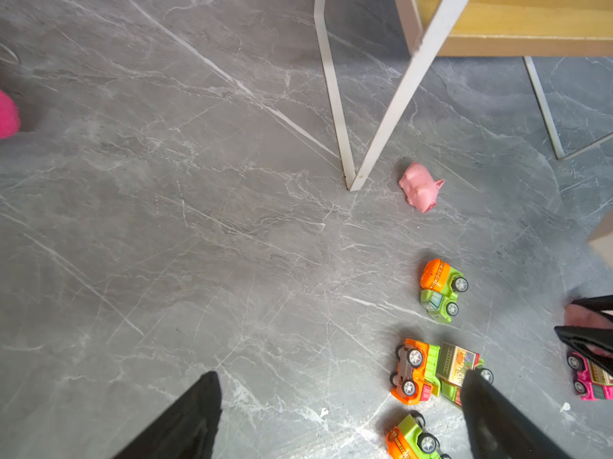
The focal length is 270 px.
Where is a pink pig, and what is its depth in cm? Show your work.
Pixel: (419, 186)
Edge pixels: (403, 175), (436, 198)
Apparent size = sqrt((436 - 403)^2 + (198 - 175)^2) = 40 px
Real size ≈ 3.8 cm
Distance from the camera = focal length * real size / apparent size = 270 * 3.8 / 40 = 25.6 cm
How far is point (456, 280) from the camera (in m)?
0.24
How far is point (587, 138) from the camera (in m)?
0.36
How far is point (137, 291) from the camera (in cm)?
21.7
